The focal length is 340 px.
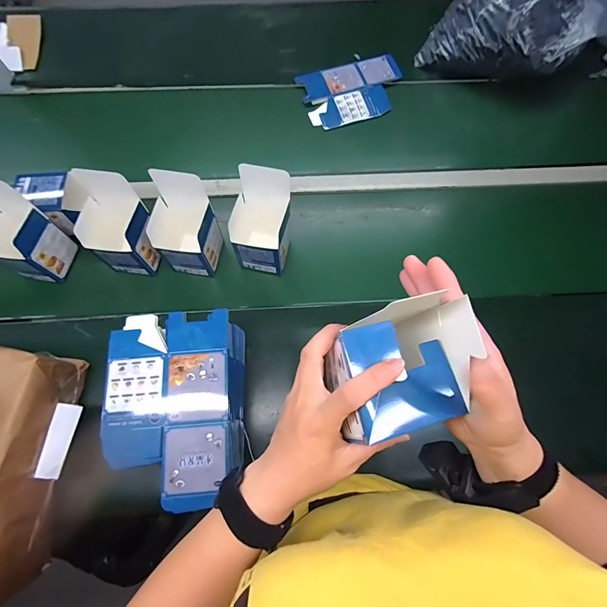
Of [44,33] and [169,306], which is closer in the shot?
[169,306]

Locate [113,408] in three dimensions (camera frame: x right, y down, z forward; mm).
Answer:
(-240, 133, 427)

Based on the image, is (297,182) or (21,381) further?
(297,182)

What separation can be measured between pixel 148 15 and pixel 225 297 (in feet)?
2.543

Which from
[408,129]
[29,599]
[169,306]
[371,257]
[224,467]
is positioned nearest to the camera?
[224,467]

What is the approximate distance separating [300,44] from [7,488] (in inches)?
38.73

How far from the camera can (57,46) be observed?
2.587ft

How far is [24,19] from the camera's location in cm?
78.4

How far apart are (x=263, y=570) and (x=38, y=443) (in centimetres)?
43.3

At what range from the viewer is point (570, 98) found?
789mm

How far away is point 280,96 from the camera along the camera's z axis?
747 mm

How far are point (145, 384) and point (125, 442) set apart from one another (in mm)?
71

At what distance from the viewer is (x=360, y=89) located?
75.7cm

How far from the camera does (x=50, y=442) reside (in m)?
0.480

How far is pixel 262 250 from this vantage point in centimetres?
57.4

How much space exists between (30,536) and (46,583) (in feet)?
2.850

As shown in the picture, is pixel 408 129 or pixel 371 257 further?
pixel 408 129

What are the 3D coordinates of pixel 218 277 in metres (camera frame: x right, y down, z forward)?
(-0.162, -0.050, 0.649)

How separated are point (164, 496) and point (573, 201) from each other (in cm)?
93.3

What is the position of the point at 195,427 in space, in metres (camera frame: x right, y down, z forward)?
(-0.133, 0.153, 0.418)

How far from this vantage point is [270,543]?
260 millimetres

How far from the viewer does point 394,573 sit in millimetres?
200

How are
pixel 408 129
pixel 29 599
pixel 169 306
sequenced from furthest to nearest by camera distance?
pixel 29 599 → pixel 408 129 → pixel 169 306
